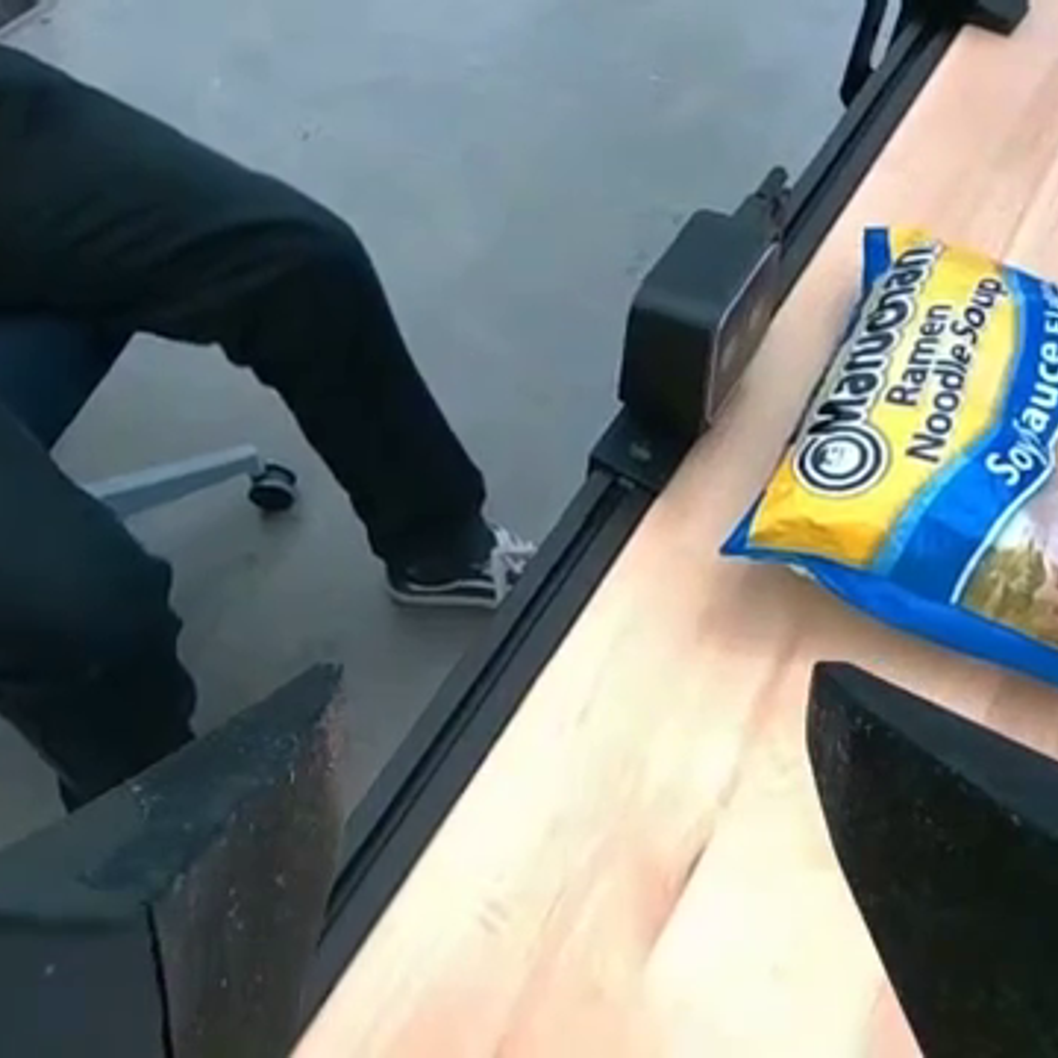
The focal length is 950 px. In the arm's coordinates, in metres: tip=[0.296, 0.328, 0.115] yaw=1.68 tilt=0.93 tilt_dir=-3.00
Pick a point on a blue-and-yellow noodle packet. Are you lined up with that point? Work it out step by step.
Blue-and-yellow noodle packet: pixel (988, 498)
Going straight down, the gripper lands at: (568, 919)
Gap right in the image ≈ 0.103 m
Gap up in the image ≈ 0.088 m
Image right, in the arm's axes = (cos(yaw), sin(yaw)) = (cos(1.68), sin(1.68)) = (-0.109, 0.994)
Image up, in the arm's axes = (-sin(yaw), cos(yaw)) = (-0.994, -0.109)
Move = gap right × image right + gap up × image up = 0.103 × (-0.109, 0.994) + 0.088 × (-0.994, -0.109) = (-0.099, 0.093) m
Goal = tip + move = (0.296, 0.328) + (-0.099, 0.093) = (0.197, 0.421) m
Distance to move = √((-0.099)² + 0.093²) = 0.136 m
Lined up (within 0.02 m)? 0.136 ≥ 0.02, so no
